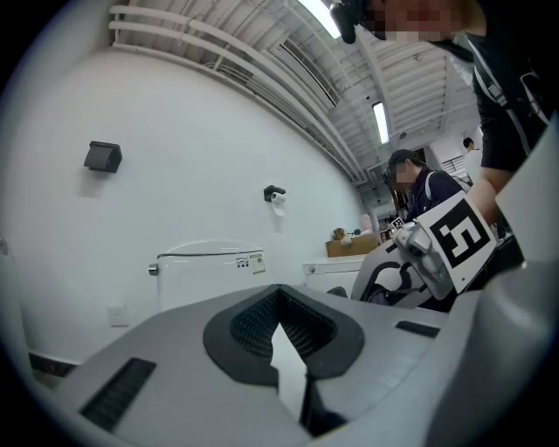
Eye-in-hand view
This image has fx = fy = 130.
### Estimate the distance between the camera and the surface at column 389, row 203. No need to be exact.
The camera is 12 ft from the surface at column 389, row 203.

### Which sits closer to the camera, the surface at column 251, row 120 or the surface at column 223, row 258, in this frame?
The surface at column 223, row 258 is closest.

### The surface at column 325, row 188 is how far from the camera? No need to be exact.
About 7 ft from the camera.

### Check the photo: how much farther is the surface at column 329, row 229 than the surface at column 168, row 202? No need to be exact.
Looks like 4 ft.

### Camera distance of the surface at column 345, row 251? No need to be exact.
That's 4 ft.

